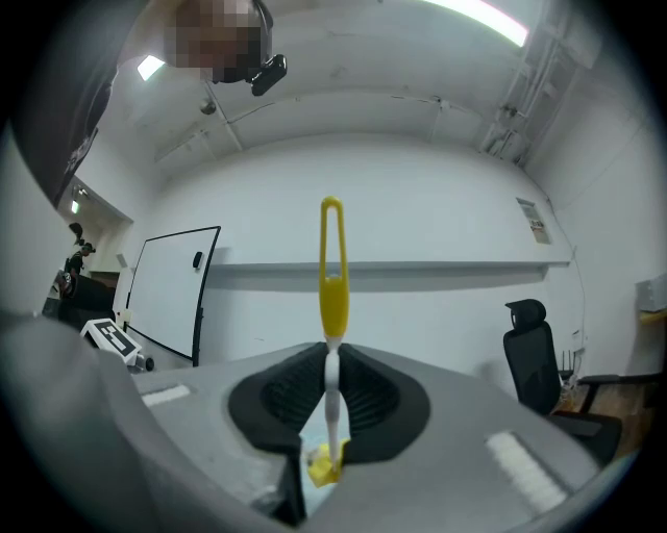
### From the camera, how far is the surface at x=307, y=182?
about 1.258 m

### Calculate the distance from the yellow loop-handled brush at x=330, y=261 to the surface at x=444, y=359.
about 1.007 m

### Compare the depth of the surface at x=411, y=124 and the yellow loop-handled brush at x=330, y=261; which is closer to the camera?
the yellow loop-handled brush at x=330, y=261

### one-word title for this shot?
Gripper

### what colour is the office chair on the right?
black

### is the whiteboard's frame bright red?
No, the whiteboard's frame is black.

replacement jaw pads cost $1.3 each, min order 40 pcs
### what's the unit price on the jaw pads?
$1.3 each

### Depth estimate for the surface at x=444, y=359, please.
about 0.818 m

